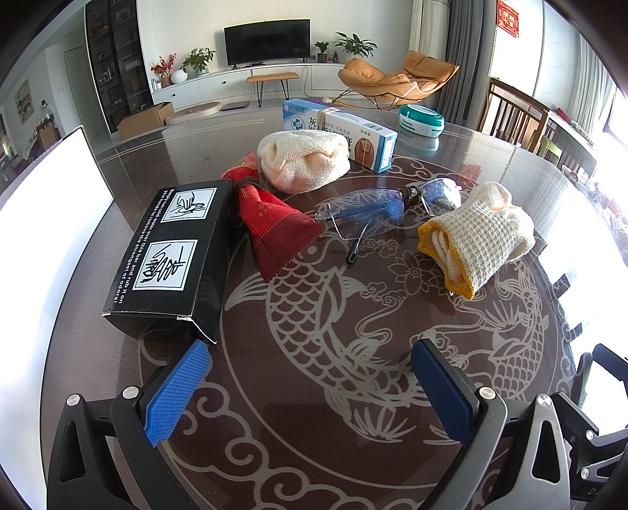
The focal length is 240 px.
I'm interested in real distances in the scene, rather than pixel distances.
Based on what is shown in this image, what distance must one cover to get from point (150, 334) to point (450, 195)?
23.2 centimetres

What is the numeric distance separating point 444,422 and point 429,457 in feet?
0.126

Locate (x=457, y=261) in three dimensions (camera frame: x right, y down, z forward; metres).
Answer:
(0.091, -0.005, 0.125)

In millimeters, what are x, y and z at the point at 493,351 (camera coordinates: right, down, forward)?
(117, 52, 111)

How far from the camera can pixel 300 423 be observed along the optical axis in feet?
0.318

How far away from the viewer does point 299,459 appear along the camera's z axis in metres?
0.086

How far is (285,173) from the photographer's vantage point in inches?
6.37

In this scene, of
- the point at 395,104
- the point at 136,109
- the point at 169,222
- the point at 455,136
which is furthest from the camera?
the point at 136,109

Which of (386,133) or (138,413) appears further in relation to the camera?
(386,133)

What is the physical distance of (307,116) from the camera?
0.232 metres

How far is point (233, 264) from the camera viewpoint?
15.3 cm

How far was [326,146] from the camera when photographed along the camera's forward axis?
15.4 cm

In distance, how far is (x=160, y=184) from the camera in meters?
0.218

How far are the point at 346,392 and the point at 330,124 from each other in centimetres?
24.0

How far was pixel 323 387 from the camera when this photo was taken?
0.108 metres

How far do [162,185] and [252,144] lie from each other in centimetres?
12.0

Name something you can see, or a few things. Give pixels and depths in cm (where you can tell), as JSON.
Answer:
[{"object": "rolled cloth", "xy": [479, 239], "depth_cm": 12.2}, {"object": "thin glasses", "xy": [377, 208]}, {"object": "red packet", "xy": [275, 231], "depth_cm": 13.4}, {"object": "white container", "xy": [50, 188]}]
